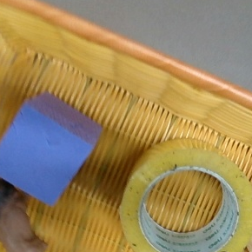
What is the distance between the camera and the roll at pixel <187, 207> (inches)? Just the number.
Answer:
12.6
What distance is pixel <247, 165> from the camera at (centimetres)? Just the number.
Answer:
30.6
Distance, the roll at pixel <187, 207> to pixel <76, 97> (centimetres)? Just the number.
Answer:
14.9
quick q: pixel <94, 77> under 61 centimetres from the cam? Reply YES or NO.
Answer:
YES.
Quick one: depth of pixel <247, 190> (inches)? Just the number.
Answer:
10.3
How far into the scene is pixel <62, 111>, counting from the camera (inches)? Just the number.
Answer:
10.9
